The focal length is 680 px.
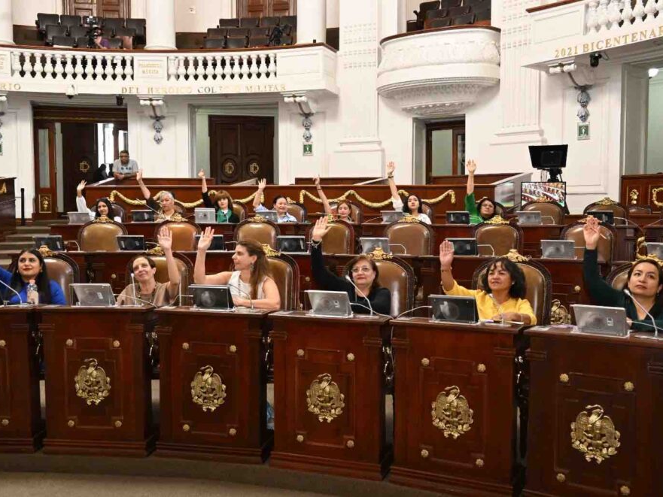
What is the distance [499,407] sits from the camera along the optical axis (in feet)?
8.78

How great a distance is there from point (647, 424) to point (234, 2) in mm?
14057

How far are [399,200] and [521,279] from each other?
16.7ft

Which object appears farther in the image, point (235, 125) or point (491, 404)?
point (235, 125)

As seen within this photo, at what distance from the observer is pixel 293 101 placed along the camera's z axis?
12.5m

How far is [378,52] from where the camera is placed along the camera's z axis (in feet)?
40.4

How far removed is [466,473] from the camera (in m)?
2.74

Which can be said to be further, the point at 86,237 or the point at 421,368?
the point at 86,237

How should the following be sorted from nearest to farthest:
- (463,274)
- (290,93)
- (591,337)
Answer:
1. (591,337)
2. (463,274)
3. (290,93)

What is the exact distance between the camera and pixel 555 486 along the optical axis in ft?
8.54

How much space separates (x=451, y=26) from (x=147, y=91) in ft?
18.1

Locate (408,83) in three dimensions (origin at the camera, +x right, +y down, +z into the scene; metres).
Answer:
(1.27, -2.74, 11.36)

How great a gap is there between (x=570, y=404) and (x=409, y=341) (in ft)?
2.19

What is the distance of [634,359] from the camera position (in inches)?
96.1

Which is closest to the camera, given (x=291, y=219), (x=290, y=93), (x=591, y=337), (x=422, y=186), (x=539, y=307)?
(x=591, y=337)

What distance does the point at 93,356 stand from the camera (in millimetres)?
3223

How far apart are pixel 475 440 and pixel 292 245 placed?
2939 millimetres

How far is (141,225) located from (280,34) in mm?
6836

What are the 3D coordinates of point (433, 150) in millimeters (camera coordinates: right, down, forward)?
(1967, -1896, 13151)

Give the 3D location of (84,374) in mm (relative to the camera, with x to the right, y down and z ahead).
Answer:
(-1166, 597, 3223)

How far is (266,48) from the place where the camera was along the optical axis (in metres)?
12.3

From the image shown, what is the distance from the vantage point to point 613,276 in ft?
12.2

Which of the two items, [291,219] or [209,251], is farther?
[291,219]
